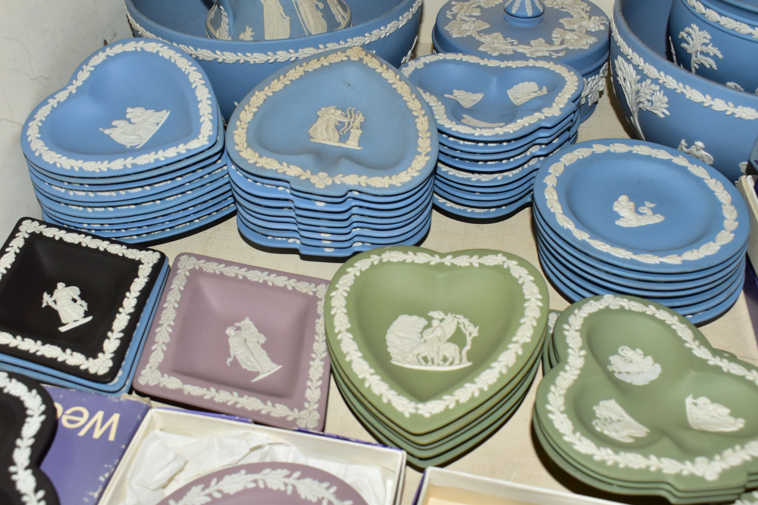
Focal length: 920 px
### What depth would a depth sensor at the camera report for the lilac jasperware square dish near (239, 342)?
Estimated at 0.474 m.

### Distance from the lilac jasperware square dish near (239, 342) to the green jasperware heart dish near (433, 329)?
~0.101 m

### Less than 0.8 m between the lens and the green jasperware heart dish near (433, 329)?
yes

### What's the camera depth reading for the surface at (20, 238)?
Close to 0.492 m.

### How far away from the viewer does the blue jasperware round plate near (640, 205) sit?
About 0.498 m.

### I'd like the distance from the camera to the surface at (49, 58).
Looks like 0.534 m.

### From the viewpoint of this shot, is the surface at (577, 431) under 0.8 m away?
yes

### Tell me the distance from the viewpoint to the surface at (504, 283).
The depth is 0.457 m.

